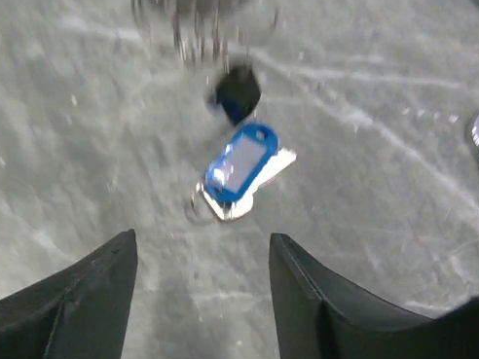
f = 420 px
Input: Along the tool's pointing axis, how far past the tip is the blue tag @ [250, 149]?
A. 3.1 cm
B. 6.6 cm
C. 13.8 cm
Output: B
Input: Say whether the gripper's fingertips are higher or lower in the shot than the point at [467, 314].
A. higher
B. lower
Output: A
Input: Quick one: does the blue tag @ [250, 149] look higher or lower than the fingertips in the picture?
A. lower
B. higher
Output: B
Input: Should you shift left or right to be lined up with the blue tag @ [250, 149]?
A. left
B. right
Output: B
